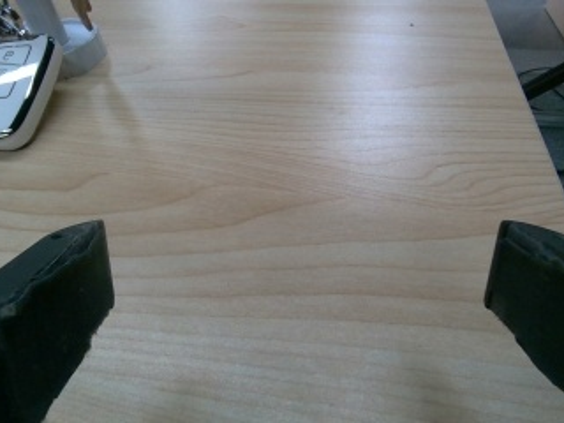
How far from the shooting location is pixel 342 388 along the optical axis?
0.112 metres

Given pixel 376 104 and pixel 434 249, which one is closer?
pixel 434 249

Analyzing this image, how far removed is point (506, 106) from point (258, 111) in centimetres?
12.7

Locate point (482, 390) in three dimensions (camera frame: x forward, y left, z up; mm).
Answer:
(111, -57, -51)

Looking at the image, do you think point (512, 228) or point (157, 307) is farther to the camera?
point (157, 307)

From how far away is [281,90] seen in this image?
21.5 cm

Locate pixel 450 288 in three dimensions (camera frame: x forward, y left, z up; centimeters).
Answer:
(13.3, -5.7, -2.6)

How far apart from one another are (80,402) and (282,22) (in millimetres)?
259

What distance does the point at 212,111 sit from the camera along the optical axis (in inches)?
8.03

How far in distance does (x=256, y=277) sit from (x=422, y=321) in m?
0.057

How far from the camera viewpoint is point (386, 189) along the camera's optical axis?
16.4 centimetres

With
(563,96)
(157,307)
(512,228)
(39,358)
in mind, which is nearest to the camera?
(39,358)

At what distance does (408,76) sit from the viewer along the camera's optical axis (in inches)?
8.67

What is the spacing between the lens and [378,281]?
5.32 inches

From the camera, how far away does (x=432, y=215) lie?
0.504 feet

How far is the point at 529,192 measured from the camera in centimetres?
16.0

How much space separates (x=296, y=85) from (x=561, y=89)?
151.5 centimetres
